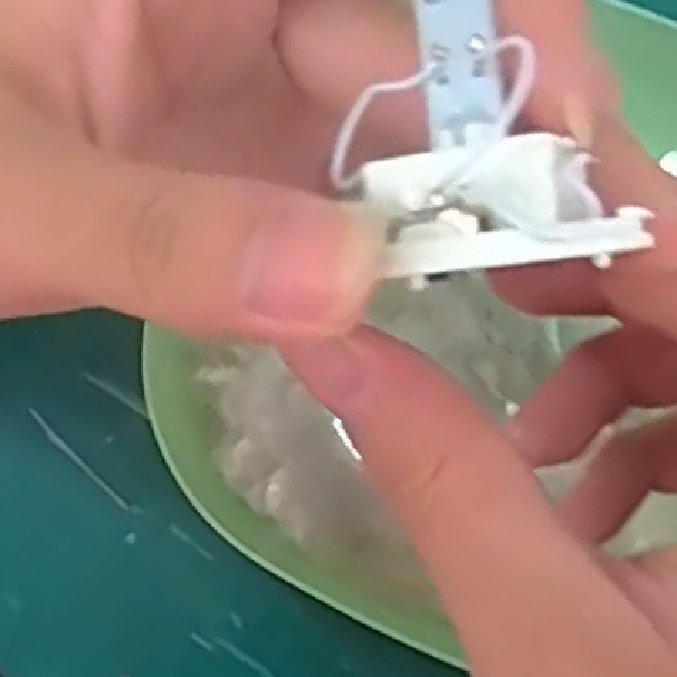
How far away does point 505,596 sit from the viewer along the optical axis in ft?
0.46

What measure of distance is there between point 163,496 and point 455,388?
11.1 centimetres

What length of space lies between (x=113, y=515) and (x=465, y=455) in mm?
118

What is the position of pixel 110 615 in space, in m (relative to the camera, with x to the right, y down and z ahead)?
(-0.050, 0.061, 0.232)

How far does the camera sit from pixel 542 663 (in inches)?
5.44

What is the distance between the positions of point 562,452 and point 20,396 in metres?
0.13

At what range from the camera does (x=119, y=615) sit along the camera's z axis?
23.2 centimetres

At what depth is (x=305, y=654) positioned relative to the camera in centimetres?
23.2

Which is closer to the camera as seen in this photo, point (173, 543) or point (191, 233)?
point (191, 233)

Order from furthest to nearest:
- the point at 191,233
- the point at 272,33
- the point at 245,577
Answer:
1. the point at 245,577
2. the point at 272,33
3. the point at 191,233

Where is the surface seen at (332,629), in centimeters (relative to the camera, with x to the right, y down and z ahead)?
(-0.2, 6.3, 23.3)

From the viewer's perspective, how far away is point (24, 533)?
0.23m

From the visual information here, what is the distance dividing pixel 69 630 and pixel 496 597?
0.407 ft

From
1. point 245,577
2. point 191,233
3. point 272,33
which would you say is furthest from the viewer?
point 245,577

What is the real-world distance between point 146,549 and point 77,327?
54 millimetres

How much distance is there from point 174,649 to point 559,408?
103 mm

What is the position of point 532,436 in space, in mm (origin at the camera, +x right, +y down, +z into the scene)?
(33, 17, 185)

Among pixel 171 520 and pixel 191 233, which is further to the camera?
pixel 171 520

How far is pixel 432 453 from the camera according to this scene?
5.71 inches

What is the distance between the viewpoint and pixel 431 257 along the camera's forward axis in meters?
0.11

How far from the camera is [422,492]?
0.475ft

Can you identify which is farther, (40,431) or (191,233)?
(40,431)

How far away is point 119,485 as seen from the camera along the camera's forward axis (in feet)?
0.79
